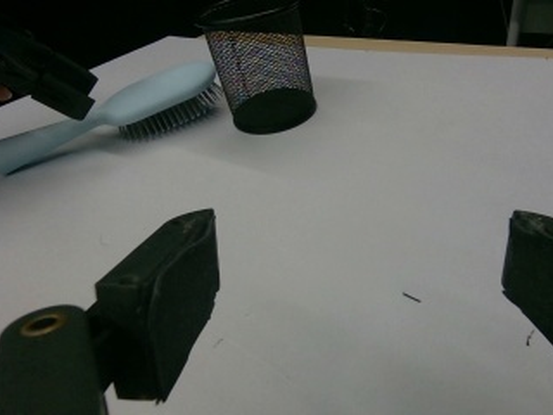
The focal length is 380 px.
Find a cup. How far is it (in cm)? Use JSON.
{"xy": [253, 28], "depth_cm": 28.3}
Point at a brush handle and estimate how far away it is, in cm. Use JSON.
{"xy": [14, 151], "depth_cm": 35.1}
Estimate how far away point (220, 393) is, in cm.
16.8
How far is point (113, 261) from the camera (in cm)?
24.1
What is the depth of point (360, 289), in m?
0.199
